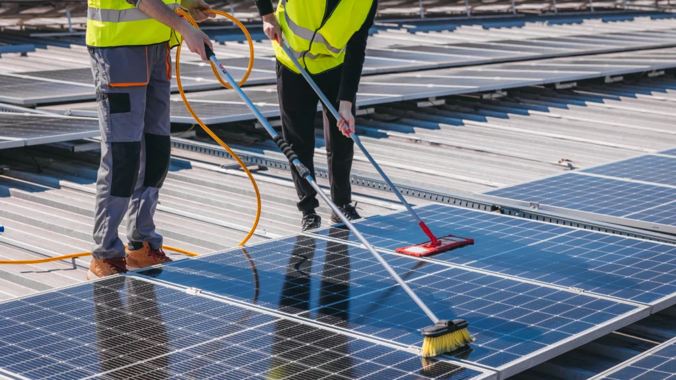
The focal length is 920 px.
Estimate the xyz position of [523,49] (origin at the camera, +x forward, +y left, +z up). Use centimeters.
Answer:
(1836, -369, 281)

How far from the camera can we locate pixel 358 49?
663 centimetres

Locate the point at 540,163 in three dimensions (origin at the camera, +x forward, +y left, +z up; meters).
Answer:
(9.39, -2.07, 0.27)

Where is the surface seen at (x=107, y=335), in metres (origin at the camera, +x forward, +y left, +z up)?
(4.26, 1.07, -0.67)

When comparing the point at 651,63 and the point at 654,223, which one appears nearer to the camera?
the point at 654,223

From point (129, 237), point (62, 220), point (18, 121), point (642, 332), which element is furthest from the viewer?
point (18, 121)

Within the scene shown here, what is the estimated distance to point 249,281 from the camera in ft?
16.6

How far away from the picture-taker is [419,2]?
27547mm

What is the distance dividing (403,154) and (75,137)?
11.1ft

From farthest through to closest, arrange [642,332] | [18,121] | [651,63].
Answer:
1. [651,63]
2. [18,121]
3. [642,332]

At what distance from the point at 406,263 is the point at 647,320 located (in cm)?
137

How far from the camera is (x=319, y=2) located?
661 centimetres

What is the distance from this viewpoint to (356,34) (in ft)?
21.8

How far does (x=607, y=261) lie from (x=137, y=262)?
2.93 m

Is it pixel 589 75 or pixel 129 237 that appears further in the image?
pixel 589 75

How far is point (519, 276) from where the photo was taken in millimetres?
5090

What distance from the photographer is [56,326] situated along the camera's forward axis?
14.4 ft

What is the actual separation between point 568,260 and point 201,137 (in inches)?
228

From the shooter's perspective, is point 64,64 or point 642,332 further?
point 64,64

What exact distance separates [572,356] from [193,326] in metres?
1.89

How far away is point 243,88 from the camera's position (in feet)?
42.7

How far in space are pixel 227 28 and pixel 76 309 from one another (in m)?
18.5

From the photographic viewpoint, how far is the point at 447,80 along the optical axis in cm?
1341
